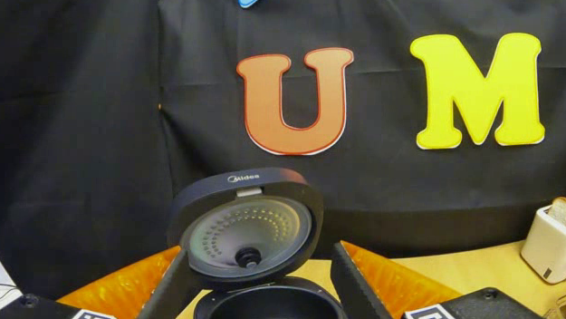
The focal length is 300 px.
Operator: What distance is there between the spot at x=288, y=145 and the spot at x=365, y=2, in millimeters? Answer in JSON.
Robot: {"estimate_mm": 456}
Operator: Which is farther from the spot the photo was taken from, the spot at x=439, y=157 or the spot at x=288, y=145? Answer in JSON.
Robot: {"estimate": "spot at x=288, y=145"}
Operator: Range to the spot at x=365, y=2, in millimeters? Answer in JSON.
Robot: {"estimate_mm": 577}
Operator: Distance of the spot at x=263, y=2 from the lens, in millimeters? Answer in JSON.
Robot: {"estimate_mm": 696}
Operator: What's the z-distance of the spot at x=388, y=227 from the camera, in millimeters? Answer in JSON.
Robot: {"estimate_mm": 660}
